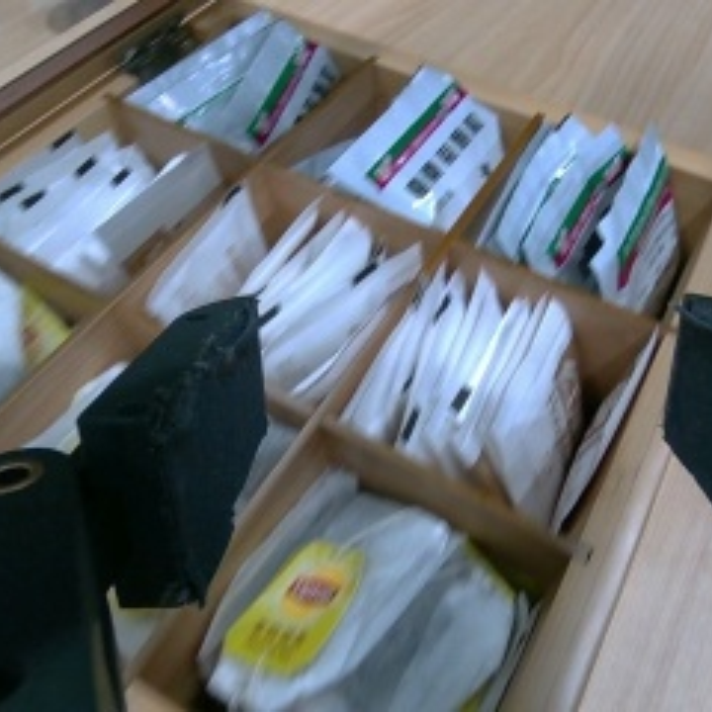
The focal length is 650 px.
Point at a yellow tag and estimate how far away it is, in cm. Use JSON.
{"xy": [283, 630], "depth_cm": 13.7}
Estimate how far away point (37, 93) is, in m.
0.210
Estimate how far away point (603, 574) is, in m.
0.141
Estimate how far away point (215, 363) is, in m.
0.082
